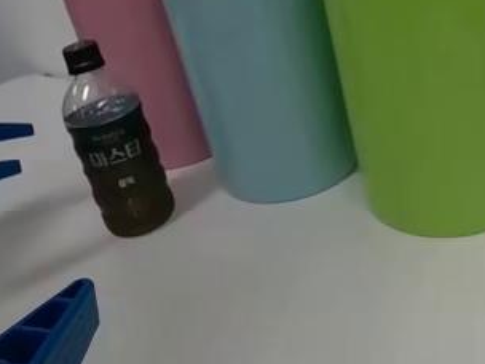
**Question:** Starting a slow upward pan at the bottom of the picture, which would a viewer see before the other: the bottle @ x=110, y=131 or the black cap @ x=78, y=56?
**Answer:** The bottle.

**Question:** When grasped by the same hand, would the black cap @ x=78, y=56 stick out less far from the fingers than the bottle @ x=110, y=131?
**Answer:** Yes.

**Question:** If you rotated this photo by 180 degrees, would the bottle @ x=110, y=131 be the higher of the two, compared with the black cap @ x=78, y=56?
**Answer:** Yes.

